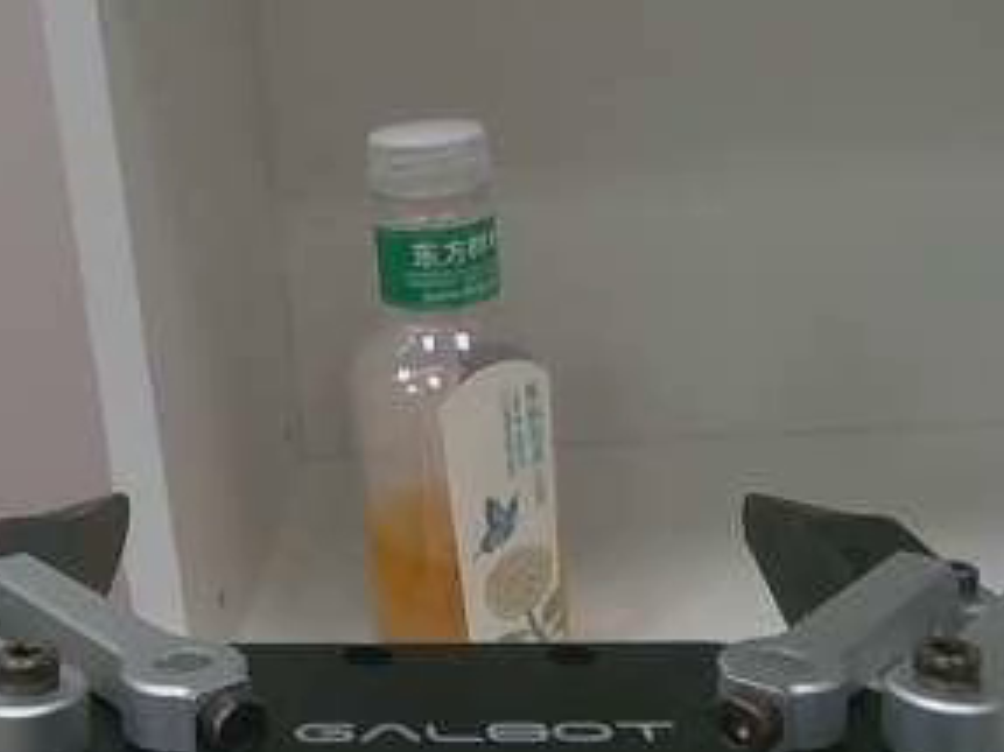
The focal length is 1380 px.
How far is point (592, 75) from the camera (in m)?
0.647
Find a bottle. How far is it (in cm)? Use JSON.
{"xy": [446, 396], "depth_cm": 44.6}
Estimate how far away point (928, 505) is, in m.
0.591
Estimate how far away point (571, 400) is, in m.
0.684
